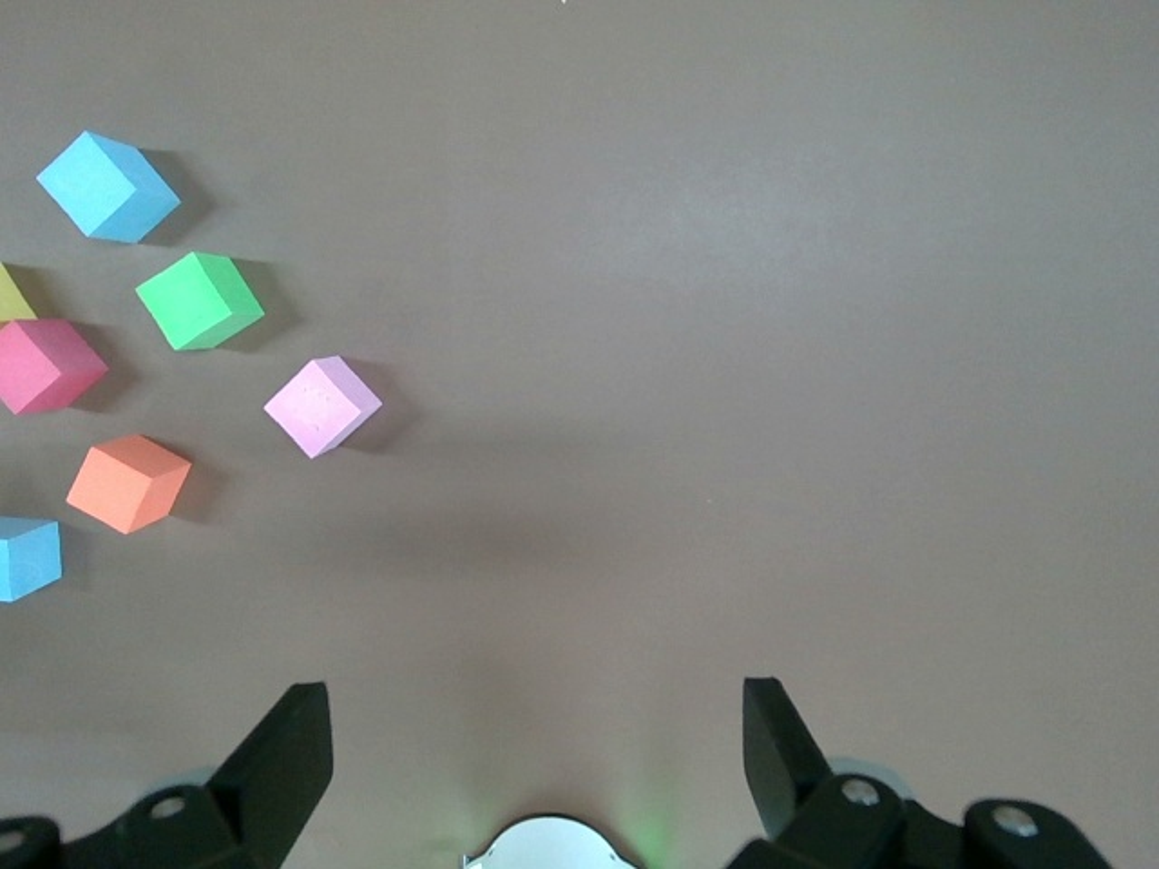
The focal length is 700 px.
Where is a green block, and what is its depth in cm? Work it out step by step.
Position in the image: (200, 299)
Opposite edges: (160, 327), (241, 275)
Apparent size = sqrt((241 - 160)**2 + (327 - 275)**2) = 96 px
Actual size ~ 8.1 cm
Distance from the camera = focal length * actual size / apparent size = 700 * 8.1 / 96 = 59.1 cm
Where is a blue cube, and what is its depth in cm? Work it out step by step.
Position in the image: (29, 542)
Opposite edges: (31, 520), (31, 591)
Apparent size = 591 - 520 = 71 px
Actual size ~ 6.6 cm
Distance from the camera = focal length * actual size / apparent size = 700 * 6.6 / 71 = 65.1 cm
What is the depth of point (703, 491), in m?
0.653
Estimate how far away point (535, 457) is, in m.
0.654
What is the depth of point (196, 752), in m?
0.724
